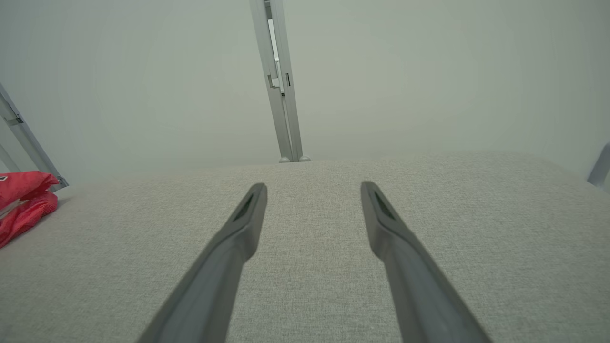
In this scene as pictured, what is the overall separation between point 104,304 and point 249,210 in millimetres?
264

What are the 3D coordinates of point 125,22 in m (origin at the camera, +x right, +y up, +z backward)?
(-0.512, 0.421, -0.646)

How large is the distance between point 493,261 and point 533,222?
0.092m

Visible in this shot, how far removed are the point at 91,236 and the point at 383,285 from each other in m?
0.401

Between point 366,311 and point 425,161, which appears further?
point 425,161

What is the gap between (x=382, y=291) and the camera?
21.2cm

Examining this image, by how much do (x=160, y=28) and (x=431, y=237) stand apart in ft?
2.676

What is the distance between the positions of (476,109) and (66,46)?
1.239m

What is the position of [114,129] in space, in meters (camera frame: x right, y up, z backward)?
(-0.679, 0.145, -0.821)

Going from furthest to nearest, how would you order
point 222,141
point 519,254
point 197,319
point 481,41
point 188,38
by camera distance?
point 222,141
point 188,38
point 481,41
point 519,254
point 197,319

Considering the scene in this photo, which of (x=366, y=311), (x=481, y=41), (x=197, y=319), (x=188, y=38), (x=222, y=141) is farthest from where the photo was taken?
(x=222, y=141)

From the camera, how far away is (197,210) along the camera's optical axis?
1.153 feet

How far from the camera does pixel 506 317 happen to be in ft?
0.591

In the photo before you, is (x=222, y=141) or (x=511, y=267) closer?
(x=511, y=267)

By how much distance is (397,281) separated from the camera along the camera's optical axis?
2.79 inches

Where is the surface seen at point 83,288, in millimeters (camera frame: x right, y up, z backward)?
(-249, -133, -253)

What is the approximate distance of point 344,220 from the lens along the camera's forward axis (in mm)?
296

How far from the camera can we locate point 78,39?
2.238 feet

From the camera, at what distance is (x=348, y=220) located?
295 millimetres

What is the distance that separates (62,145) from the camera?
0.883 meters

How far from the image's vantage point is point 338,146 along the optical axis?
753mm

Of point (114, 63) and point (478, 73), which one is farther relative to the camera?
point (114, 63)

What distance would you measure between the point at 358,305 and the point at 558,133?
2.743 feet
